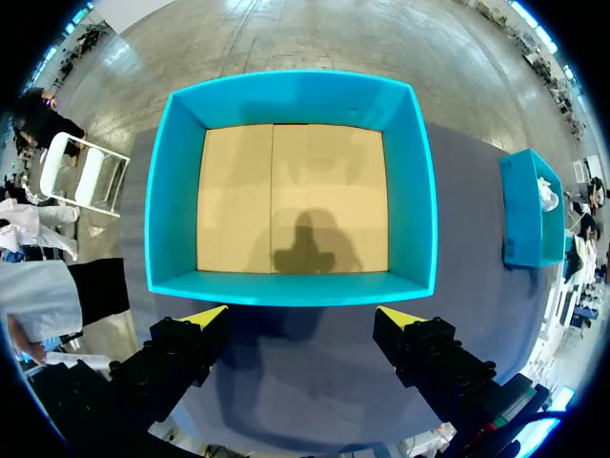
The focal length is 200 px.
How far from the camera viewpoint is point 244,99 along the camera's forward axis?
264 mm

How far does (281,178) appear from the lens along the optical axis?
13.56 inches

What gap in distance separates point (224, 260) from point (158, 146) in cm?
22.4

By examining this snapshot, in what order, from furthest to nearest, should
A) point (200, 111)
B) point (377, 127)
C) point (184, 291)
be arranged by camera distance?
point (377, 127), point (200, 111), point (184, 291)

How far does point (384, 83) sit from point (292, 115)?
174mm

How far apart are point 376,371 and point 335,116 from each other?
1.716ft

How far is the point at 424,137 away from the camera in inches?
8.19

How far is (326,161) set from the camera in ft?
1.130

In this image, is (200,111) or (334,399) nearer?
(200,111)

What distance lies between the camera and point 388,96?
23.9cm

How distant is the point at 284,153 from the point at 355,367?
45.0 cm

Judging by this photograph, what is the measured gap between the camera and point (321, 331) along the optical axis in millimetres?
347

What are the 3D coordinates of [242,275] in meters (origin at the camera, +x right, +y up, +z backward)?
(-0.102, -0.070, -0.324)

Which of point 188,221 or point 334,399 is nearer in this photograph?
point 188,221

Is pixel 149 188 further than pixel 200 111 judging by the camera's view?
No

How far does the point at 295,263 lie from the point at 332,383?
0.922ft

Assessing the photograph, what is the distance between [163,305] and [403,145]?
21.91 inches

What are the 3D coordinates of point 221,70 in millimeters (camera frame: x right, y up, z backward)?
(-209, 419, -357)

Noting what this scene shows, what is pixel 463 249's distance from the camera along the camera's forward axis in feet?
1.144

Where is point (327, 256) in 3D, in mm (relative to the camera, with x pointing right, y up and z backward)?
(41, -38, -344)

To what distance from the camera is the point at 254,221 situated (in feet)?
1.128

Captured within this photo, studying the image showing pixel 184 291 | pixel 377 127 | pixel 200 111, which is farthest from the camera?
pixel 377 127

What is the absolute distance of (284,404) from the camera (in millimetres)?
346
